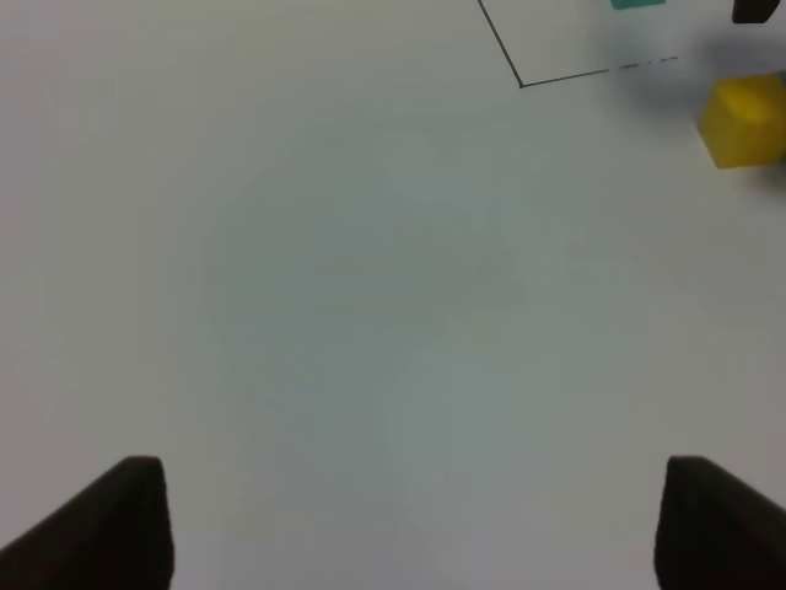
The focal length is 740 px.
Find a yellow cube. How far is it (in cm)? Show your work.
Pixel: (743, 119)
Endpoints: (739, 76), (746, 166)
Size in pixels = √((746 - 739)² + (166 - 76)²) = 90 px
Actual size ≈ 5.7 cm
Depth = focal length · actual size / size in pixels = 740 · 5.7 / 90 = 46.9 cm
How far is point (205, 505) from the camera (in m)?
0.342
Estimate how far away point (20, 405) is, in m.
0.380
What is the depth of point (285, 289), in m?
0.427
